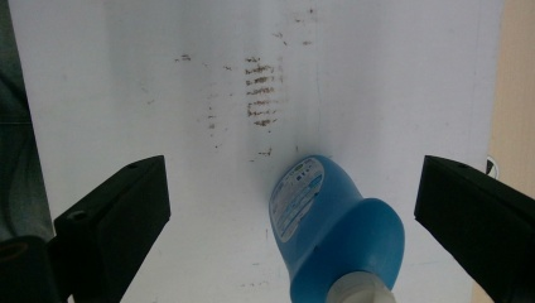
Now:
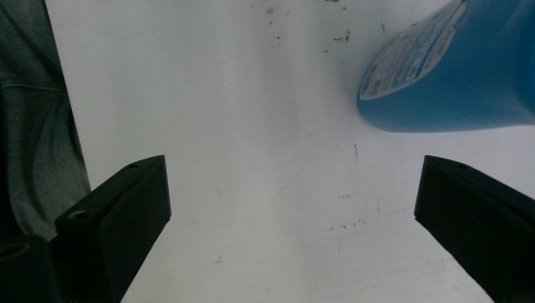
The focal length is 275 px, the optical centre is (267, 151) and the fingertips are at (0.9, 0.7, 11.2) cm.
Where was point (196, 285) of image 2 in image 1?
out of view
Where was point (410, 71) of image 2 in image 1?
[282, 225]
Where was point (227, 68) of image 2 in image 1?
[175, 164]
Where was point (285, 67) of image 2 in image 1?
[219, 169]
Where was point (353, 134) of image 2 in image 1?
[266, 221]
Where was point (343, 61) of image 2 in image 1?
[264, 169]
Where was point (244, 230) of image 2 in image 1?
[177, 281]
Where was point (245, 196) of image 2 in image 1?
[181, 257]
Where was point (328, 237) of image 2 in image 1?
[240, 291]
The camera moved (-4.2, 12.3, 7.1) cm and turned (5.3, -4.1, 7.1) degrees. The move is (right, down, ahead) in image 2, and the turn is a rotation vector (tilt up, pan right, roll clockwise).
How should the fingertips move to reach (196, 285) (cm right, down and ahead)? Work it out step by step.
In image 1: out of view, so can't triangulate
Estimated depth ≈ 25.0 cm
Right of the camera = (x - centre x) × depth / focal length = (196 - 267) × 25.0 / 275 = -6.5 cm
Down from the camera = (y - centre y) × depth / focal length = (285 - 151) × 25.0 / 275 = 12.2 cm
Offset = (right, down, depth) - fingertips = (-6.5, 12.2, 25.0) - (0.9, 0.7, 11.2) = (-7.4, 11.5, 13.8) cm
Would the fingertips close on that exact spot? no
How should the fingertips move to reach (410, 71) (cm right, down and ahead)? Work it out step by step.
In image 1: (282, 225)
Lens distortion: small
Corrected for the turn = (282, 225) rotated by (-5.3, 4.1, -7.1) degrees = (314, 250)
Shift in y = 250 - 71 = 179 px
Pixels from centre = 250 - 151 = 99 px
Depth = (focal length × move down - pixels from centre × move ahead) / shift = (275 × 12.3 - 99 × 7.1) / 179 = (3382.5 - 702.9) / 179 = 2679.6 / 179 = 15.0 cm
Right of the camera = (x - centre x) × depth / focal length = (410 - 267) × 15.0 / 275 = 7.8 cm
Down from the camera = (y - centre y) × depth / focal length = (71 - 151) × 15.0 / 275 = -4.4 cm
Offset = (right, down, depth) - fingertips = (7.8, -4.4, 15.0) - (0.9, 0.7, 11.2) = (6.9, -5.1, 3.8) cm
Would the fingertips close on that exact spot? no
